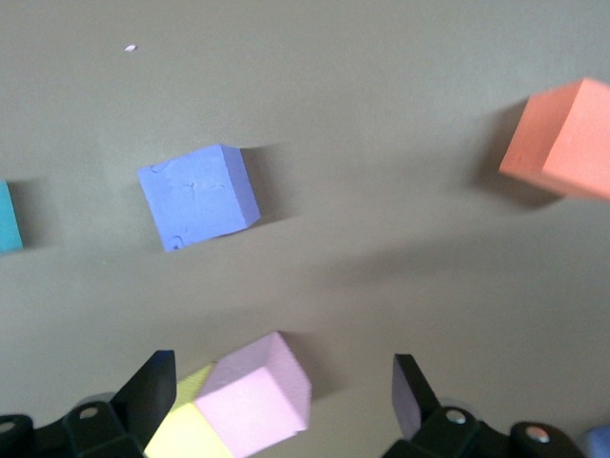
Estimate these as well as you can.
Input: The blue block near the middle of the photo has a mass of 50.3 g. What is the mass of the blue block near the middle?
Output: 50.3 g
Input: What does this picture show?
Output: It shows several blocks in different colours on a plain grey surface, with two black gripper fingers at the bottom edge.
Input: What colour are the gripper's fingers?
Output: Mostly black
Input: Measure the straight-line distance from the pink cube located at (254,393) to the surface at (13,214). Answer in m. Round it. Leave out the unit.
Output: 0.26
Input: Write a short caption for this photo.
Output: Coloured foam-like blocks lie scattered on a grey surface below a robot gripper.
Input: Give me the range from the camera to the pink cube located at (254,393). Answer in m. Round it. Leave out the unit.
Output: 0.27
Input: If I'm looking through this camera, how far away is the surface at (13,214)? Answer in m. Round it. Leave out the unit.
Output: 0.32
